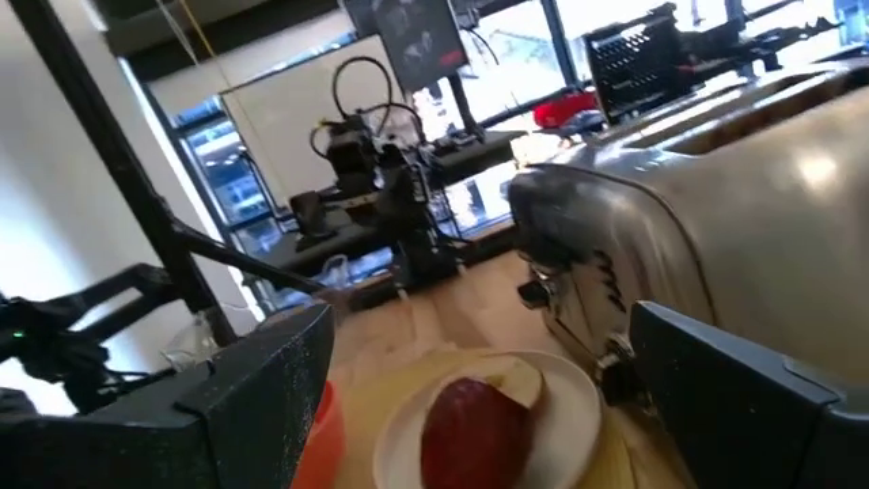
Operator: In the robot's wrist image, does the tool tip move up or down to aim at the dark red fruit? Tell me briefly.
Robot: I'd say down.
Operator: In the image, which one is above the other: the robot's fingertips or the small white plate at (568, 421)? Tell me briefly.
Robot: In the image, the robot's fingertips are above the small white plate at (568, 421).
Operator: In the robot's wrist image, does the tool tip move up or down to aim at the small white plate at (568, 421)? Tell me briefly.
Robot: I'd say down.
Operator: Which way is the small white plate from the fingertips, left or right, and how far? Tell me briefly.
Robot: Something like 8.4 centimeters right.
